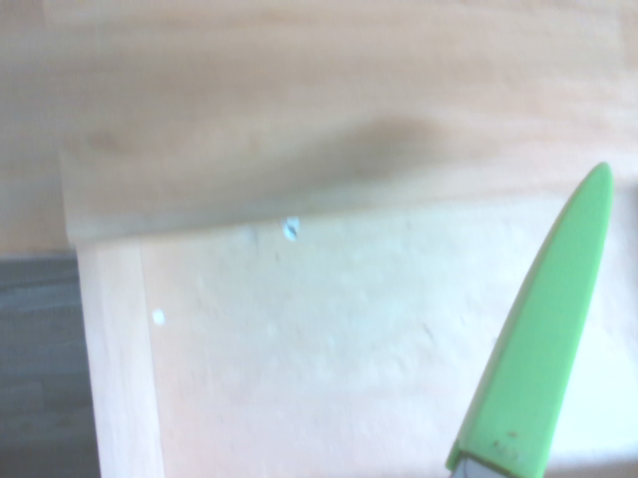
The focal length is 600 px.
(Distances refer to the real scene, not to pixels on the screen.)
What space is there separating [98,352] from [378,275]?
0.667ft

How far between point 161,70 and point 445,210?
0.255 m

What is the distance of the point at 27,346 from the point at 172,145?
1492mm

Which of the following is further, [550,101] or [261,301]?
[261,301]

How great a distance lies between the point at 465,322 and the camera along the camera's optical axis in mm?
455

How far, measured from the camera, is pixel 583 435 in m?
0.458

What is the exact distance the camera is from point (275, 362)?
45.4cm

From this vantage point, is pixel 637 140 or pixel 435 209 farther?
pixel 435 209

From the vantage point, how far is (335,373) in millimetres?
454

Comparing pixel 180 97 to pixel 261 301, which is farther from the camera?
pixel 261 301

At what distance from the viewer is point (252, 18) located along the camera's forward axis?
0.267m

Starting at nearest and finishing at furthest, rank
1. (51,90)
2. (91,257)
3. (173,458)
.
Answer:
(51,90)
(91,257)
(173,458)

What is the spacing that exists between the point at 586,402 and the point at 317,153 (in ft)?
1.054

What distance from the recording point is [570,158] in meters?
0.268

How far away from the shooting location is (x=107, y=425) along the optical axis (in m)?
0.368

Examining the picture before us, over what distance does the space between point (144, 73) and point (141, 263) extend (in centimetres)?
21.3

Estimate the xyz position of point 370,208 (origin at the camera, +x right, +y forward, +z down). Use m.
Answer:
(0.023, 0.266, -0.014)

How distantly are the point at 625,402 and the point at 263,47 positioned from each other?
14.96 inches

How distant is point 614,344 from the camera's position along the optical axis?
0.458m

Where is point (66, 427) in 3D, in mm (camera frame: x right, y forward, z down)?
(-641, 1550, 476)

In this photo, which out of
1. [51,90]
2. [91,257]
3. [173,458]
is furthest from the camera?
[173,458]

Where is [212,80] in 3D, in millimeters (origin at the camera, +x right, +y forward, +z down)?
(-47, 267, -71)

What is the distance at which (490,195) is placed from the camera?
0.877 feet
